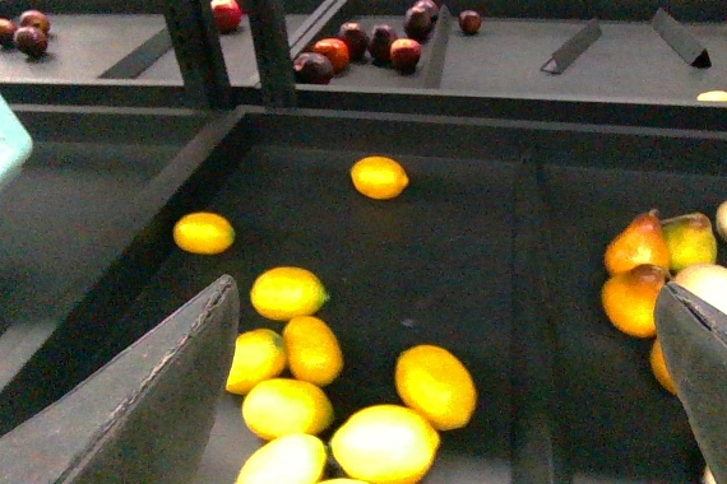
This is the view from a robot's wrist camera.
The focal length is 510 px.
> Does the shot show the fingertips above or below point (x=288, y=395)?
In the shot, the fingertips are above point (x=288, y=395).
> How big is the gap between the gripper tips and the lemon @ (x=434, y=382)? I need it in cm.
I'd put it at 41.2 cm.
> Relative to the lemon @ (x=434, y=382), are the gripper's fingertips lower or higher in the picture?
In the picture, the gripper's fingertips appear higher than the lemon @ (x=434, y=382).
